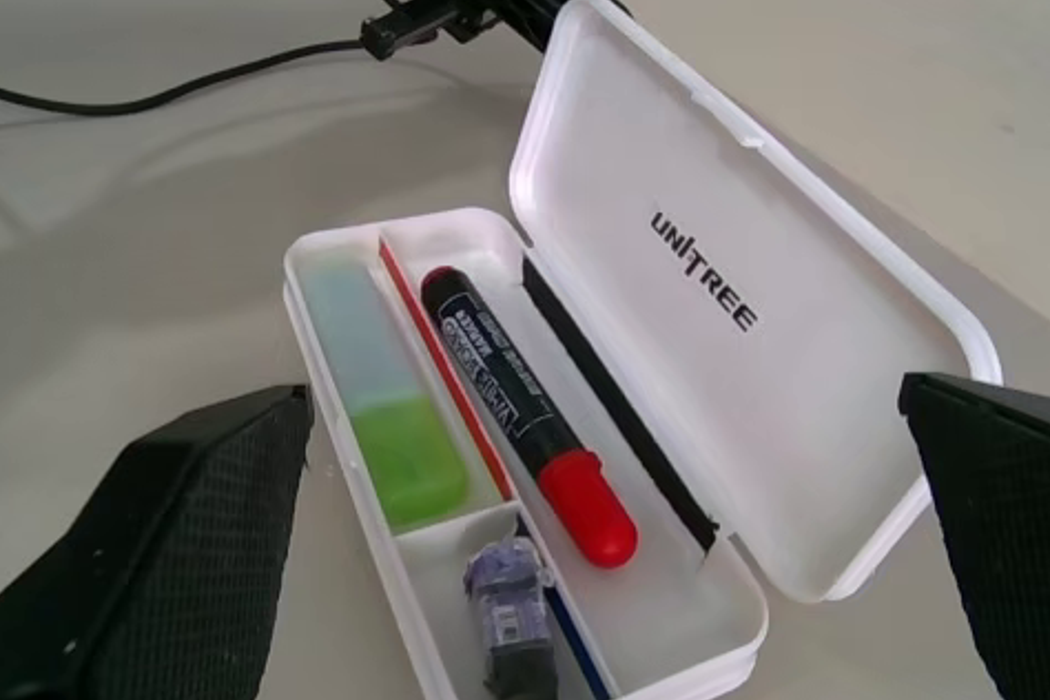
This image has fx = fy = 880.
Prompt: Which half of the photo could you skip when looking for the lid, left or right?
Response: left

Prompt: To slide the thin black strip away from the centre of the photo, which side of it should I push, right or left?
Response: left

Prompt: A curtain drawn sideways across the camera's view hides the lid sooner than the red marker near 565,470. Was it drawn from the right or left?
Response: right

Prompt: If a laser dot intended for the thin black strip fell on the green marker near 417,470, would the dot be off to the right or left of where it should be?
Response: left

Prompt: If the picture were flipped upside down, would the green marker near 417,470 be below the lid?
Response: no

